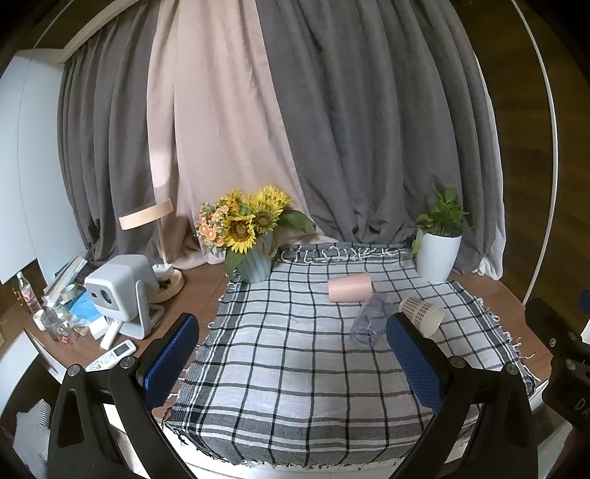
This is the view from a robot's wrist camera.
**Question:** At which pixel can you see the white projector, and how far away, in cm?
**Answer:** x=117, y=291, 38cm

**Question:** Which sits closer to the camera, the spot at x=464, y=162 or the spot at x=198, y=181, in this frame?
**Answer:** spot at x=464, y=162

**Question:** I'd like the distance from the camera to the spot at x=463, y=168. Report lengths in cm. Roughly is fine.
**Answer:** 50

